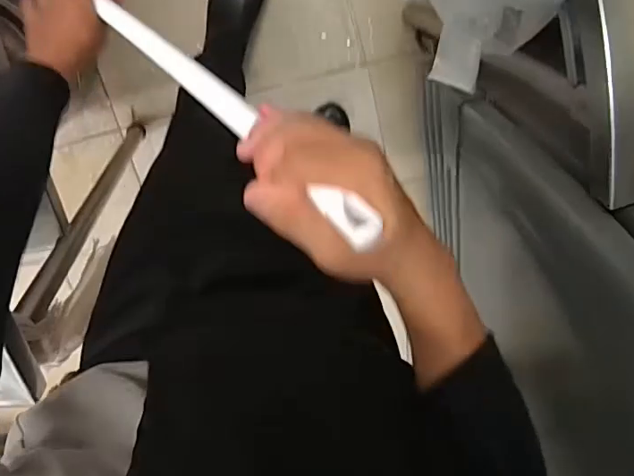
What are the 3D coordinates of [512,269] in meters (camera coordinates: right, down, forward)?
(0.259, 0.041, 0.688)

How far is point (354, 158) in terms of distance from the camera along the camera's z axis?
1.045ft

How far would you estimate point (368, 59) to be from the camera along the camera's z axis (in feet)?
4.067

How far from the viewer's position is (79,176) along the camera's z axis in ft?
4.111

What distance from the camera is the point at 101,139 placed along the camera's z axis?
49.10 inches

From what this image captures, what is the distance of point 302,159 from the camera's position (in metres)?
0.314

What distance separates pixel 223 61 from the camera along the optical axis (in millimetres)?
1108

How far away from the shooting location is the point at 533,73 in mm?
611

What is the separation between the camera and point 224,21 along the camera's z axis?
3.590ft

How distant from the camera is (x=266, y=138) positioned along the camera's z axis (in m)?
0.333

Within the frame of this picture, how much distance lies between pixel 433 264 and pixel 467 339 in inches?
2.20

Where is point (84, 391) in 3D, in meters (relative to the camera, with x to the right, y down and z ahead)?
(-0.128, 0.090, 0.287)

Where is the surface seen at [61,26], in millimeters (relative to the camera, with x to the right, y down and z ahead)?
(-225, -198, 442)
